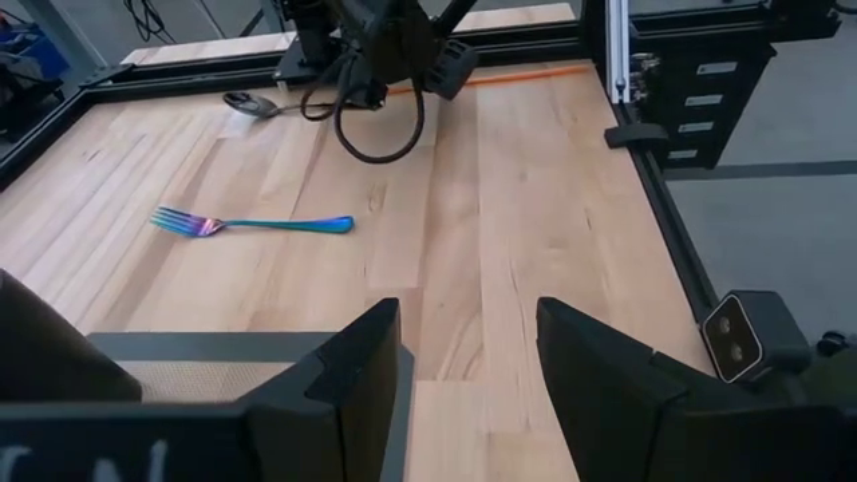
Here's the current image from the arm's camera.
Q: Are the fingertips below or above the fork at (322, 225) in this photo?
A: below
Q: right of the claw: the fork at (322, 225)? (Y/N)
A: N
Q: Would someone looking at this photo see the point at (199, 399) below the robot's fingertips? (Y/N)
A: Y
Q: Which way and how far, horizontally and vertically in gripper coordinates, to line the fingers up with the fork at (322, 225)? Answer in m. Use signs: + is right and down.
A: [-0.114, 0.066]
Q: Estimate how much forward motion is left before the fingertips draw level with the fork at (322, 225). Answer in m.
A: 0.290
